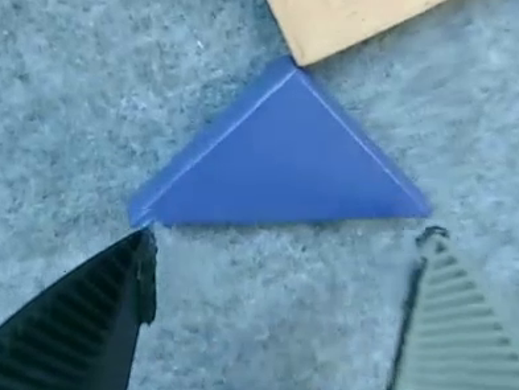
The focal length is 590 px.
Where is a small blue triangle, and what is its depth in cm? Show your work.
Pixel: (281, 157)
Edges: (272, 63), (279, 223)
Apparent size = √((279 - 272)² + (223 - 63)²) = 160 px
Physical size ≈ 3.3 cm
Distance = focal length × physical size / apparent size = 590 × 3.3 / 160 = 12.2 cm
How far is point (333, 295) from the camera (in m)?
0.140
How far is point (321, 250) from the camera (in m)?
0.135
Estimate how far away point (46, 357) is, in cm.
9.0
